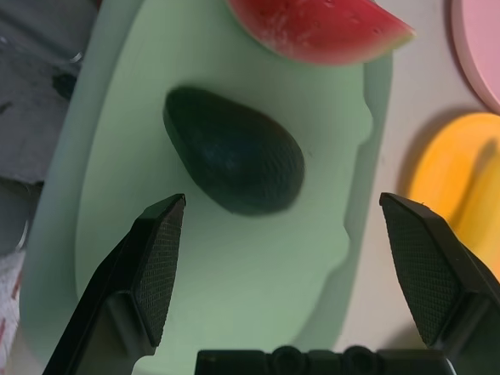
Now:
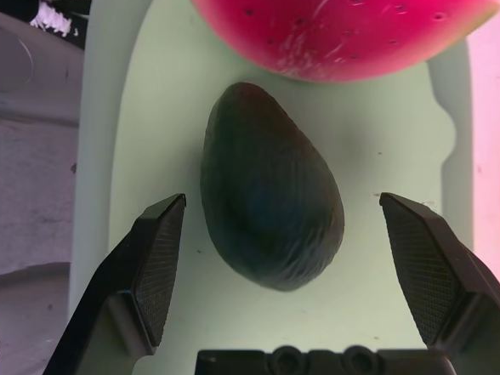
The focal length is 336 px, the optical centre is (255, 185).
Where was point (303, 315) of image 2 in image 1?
[235, 231]
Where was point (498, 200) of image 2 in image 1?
[390, 182]
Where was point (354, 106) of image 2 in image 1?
[307, 85]
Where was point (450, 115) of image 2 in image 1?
[371, 112]
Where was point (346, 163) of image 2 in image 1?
[292, 125]
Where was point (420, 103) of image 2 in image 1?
[353, 98]
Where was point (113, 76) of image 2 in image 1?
[129, 1]
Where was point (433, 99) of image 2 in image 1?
[362, 98]
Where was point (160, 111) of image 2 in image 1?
[161, 42]
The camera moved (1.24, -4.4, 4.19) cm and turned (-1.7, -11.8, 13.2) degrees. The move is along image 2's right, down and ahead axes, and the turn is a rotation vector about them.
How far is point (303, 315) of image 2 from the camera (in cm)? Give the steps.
Match in image 1: (235, 231)
Lens distortion: small
Without the rotation = (235, 231) rotated by (1.7, 11.8, -13.2) degrees = (314, 217)
Disparity in y = 217 - 315 = -98 px
Pixels from centre = 217 - 185 = 32 px
Depth = (focal length × move down - pixels from centre × move ahead) / disparity = (336 × (-4.4) - 32 × 4.19) / (-98) = (-1478.4 - 134.08) / (-98) = -1612.48 / (-98) = 16.5 cm
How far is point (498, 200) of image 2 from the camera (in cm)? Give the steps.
Match in image 1: (390, 182)
Lens distortion: small
Without the rotation = (390, 182) rotated by (1.7, 11.8, -13.2) degrees = (473, 128)
Disparity in y = 128 - 200 = -72 px
Pixels from centre = 128 - 185 = -57 px
Depth = (focal length × move down - pixels from centre × move ahead) / disparity = (336 × (-4.4) - (-57) × 4.19) / (-72) = (-1478.4 - (-238.83)) / (-72) = -1239.57 / (-72) = 17.2 cm
